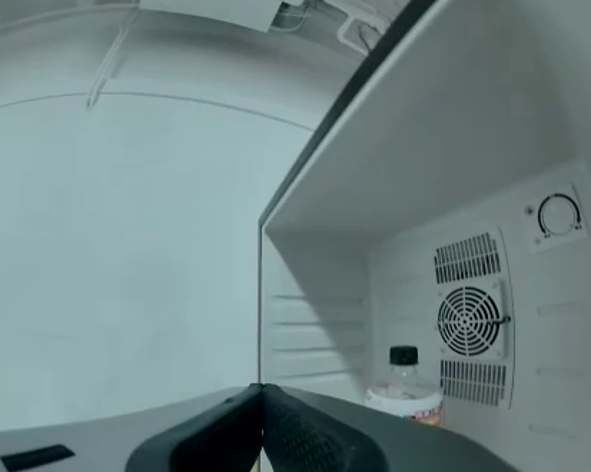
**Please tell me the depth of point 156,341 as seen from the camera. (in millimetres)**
about 597 mm

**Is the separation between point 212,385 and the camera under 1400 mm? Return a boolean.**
true

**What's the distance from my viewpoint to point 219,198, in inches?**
about 35.1 in

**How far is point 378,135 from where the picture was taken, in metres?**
about 0.163 m

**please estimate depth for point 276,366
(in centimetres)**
about 27.3 cm

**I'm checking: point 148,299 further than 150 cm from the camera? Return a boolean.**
false

